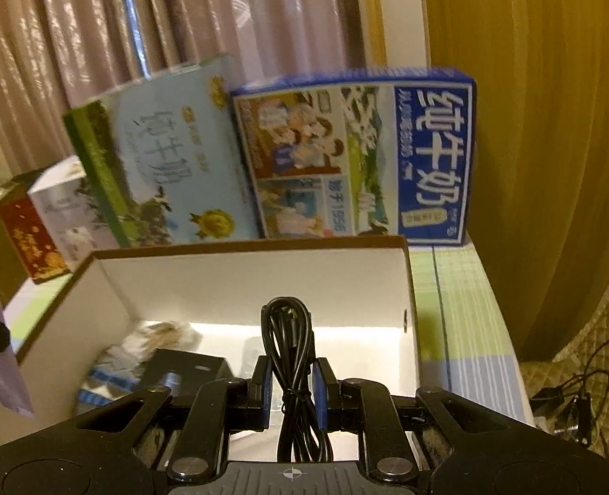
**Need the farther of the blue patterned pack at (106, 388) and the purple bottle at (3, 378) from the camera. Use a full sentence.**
Of the blue patterned pack at (106, 388) and the purple bottle at (3, 378), the more distant from the viewpoint is the blue patterned pack.

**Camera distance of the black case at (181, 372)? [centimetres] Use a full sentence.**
Relative to the camera, the black case at (181, 372) sits at a depth of 28.8cm.

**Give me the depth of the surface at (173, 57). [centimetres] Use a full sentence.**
From where the picture was taken, the surface at (173, 57) is about 110.8cm away.

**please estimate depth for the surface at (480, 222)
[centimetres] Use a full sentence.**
From where the picture was taken, the surface at (480, 222) is about 53.9cm away.

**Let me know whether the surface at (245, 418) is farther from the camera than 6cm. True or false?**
True

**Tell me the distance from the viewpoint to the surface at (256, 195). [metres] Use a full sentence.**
The surface at (256, 195) is at a depth of 0.457m.

